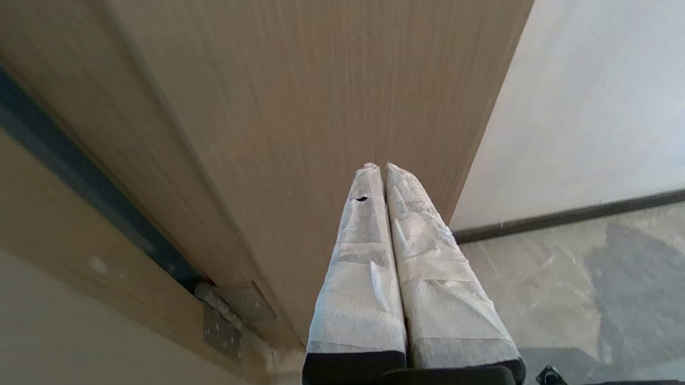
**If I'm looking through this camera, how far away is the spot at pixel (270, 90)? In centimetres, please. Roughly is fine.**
The depth is 21 centimetres.

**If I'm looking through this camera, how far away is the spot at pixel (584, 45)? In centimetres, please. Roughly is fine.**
The depth is 44 centimetres.

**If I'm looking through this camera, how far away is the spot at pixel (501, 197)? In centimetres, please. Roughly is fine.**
The depth is 71 centimetres.

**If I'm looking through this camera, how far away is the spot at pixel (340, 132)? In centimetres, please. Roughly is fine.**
The depth is 25 centimetres.

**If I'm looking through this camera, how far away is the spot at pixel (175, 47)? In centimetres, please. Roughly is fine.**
The depth is 18 centimetres.

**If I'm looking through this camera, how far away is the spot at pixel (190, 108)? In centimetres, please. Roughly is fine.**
The depth is 22 centimetres.

